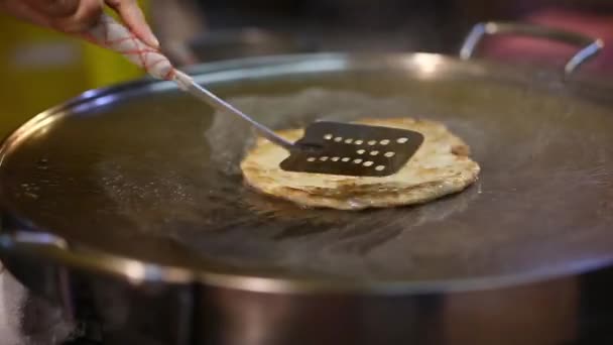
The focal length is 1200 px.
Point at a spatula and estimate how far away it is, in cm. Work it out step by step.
Position in the image: (304, 150)
Edge pixels: (84, 35), (398, 168)
Size in pixels = sqrt((398 - 84)^2 + (168 - 35)^2) = 341 px
Physical size: about 24.3 cm
Distance from the camera = focal length * physical size / size in pixels = 1200 * 24.3 / 341 = 85.5 cm
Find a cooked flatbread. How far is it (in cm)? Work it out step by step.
Position in the image: (362, 191)
Edge pixels: (245, 181), (477, 164)
Size in pixels = sqrt((477 - 245)^2 + (181 - 164)^2) = 233 px
Physical size: about 15.9 cm
Distance from the camera = focal length * physical size / size in pixels = 1200 * 15.9 / 233 = 81.9 cm
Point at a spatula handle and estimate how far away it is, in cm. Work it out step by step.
Position in the image: (166, 71)
Edge pixels: (96, 26), (299, 147)
Size in pixels = sqrt((299 - 96)^2 + (147 - 26)^2) = 236 px
Physical size: about 16.2 cm
Distance from the camera = focal length * physical size / size in pixels = 1200 * 16.2 / 236 = 82.4 cm
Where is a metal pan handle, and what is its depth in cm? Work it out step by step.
Position in the image: (536, 33)
Edge pixels: (469, 33), (602, 47)
Size in pixels = sqrt((602 - 469)^2 + (47 - 33)^2) = 134 px
Physical size: about 11.6 cm
Distance from the camera = focal length * physical size / size in pixels = 1200 * 11.6 / 134 = 103.9 cm
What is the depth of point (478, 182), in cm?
84.1
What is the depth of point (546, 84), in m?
1.01
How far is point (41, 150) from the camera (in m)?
0.89
